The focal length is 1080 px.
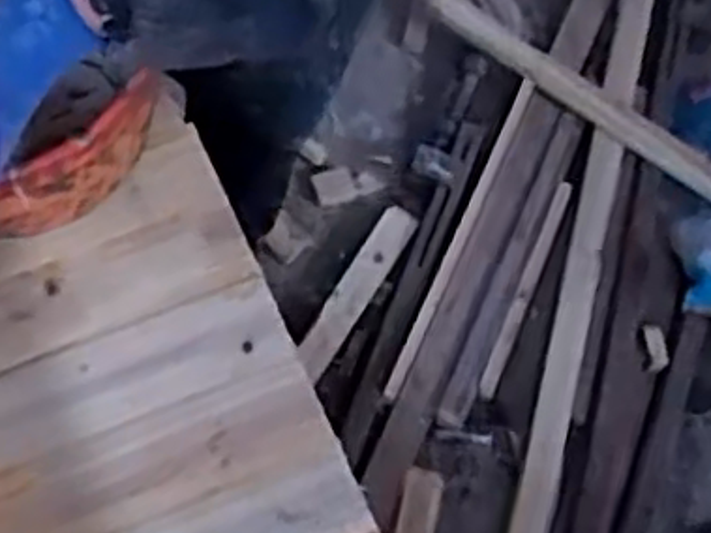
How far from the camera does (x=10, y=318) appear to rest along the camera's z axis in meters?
0.582

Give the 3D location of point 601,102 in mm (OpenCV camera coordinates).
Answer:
(302, -200, 1429)

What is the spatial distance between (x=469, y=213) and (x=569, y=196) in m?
0.122

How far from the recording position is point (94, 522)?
549 millimetres

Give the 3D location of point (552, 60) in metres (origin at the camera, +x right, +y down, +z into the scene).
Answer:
(0.247, -0.258, 1.461)

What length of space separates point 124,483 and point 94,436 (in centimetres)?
3.1

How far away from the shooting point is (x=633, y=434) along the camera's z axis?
4.169 ft

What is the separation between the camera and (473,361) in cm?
127.4

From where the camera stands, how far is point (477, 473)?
121.8 cm

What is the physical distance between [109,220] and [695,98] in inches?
39.21

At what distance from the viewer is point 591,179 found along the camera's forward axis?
1.382 meters

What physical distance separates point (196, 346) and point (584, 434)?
76.4 centimetres

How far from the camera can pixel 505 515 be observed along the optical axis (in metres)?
1.197

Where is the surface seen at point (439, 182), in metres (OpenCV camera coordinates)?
(0.100, -0.099, 1.371)

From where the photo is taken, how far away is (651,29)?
147.7 cm

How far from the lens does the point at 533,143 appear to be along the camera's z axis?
55.01 inches

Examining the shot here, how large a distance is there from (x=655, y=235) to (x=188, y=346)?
0.917m

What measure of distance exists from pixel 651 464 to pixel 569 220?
308 mm
